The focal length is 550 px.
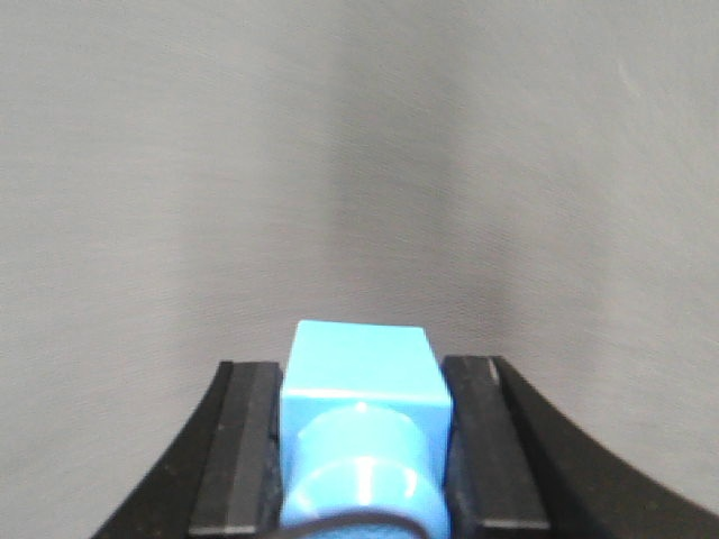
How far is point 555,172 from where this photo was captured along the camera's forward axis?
243mm

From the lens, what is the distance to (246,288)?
0.241 m

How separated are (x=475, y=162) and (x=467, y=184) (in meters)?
0.011

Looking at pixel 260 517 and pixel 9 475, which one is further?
pixel 9 475

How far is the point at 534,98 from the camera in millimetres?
246

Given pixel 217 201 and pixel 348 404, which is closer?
pixel 348 404

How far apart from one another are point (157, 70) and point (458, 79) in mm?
133

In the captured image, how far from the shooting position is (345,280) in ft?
0.789

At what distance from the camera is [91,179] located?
24.4 centimetres

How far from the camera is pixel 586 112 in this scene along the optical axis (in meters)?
0.246

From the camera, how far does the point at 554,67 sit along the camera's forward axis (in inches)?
9.73

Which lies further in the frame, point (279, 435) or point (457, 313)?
point (457, 313)

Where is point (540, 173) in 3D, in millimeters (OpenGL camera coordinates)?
(79, 34, -243)

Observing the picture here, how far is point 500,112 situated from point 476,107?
1.1 centimetres

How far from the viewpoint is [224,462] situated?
0.083 meters

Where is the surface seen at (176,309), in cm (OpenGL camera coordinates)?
(-7.8, -2.5, -24.0)

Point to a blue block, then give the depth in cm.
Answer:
(360, 399), 9.1 cm

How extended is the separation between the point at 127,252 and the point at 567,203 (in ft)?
0.629
